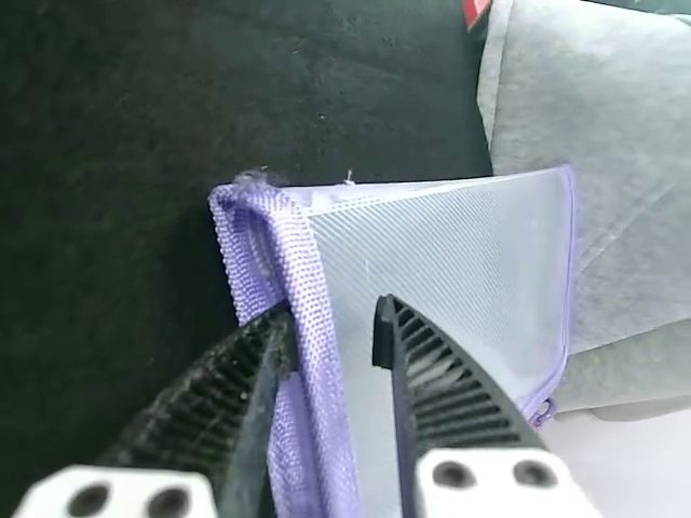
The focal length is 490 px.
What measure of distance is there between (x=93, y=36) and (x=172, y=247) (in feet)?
0.180

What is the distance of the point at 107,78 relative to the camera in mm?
121

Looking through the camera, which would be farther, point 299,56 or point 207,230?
point 299,56

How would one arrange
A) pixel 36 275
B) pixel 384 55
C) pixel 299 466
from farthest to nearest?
1. pixel 384 55
2. pixel 299 466
3. pixel 36 275

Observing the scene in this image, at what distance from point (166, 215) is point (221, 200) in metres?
0.015

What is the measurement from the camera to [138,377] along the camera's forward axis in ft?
0.383

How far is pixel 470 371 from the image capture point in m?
0.102

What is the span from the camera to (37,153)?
0.351 feet

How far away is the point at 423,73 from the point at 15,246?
0.196m

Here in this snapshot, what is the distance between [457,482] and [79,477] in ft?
0.194

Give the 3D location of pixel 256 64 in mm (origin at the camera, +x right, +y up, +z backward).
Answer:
(-27, 62, -159)

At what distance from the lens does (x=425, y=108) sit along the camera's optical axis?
237 millimetres

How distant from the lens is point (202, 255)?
13.5 centimetres

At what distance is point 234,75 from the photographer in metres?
0.152

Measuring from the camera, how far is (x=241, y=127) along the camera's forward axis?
0.151 m

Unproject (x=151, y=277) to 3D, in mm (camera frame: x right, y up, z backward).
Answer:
(-47, -6, -122)

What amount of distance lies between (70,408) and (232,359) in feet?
0.116

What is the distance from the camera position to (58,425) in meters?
0.103

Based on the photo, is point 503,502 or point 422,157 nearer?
point 503,502

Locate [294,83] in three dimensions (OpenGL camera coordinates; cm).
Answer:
(-1.6, 5.9, -17.1)

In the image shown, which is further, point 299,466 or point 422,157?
point 422,157

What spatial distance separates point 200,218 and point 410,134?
0.122 meters

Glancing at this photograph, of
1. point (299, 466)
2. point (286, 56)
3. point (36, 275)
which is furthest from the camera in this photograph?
point (286, 56)
